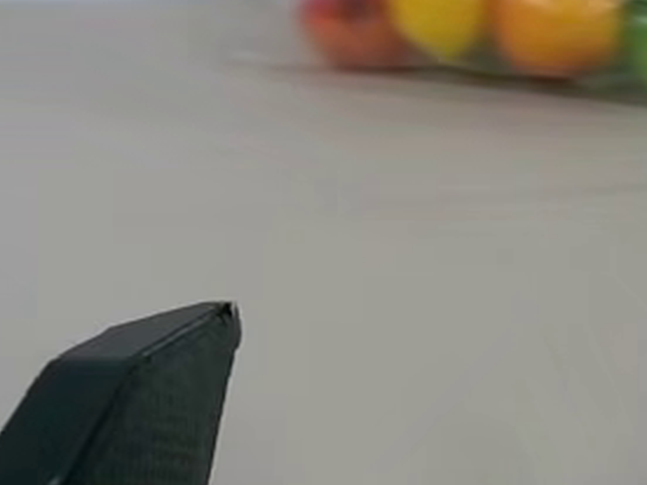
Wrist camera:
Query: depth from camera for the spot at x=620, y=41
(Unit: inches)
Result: It's roughly 16.8 inches from the lens.
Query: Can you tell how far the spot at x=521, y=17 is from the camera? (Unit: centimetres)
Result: It's about 42.7 centimetres away.
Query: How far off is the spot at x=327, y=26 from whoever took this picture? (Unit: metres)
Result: Depth: 0.492 metres.
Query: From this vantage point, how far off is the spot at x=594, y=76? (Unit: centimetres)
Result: 44.5 centimetres, roughly.
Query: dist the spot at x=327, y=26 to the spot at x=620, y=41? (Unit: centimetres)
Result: Estimated: 15.3 centimetres.
